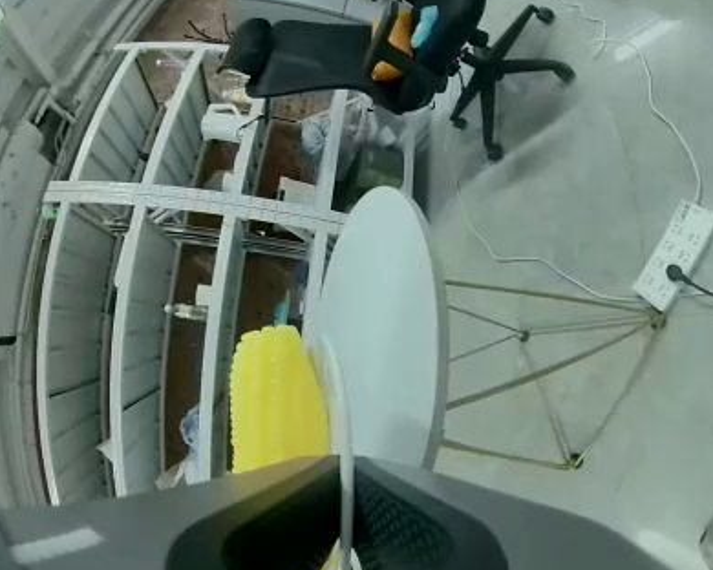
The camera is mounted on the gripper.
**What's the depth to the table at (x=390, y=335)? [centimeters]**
The depth is 22.7 cm.

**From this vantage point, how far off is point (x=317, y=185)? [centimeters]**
The camera is 152.0 cm from point (x=317, y=185).

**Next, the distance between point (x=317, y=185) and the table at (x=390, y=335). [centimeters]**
About 144.7 cm.

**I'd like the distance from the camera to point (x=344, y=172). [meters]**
Depth: 1.610 m.

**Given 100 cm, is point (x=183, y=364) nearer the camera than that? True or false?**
False

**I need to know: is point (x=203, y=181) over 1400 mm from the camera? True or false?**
True

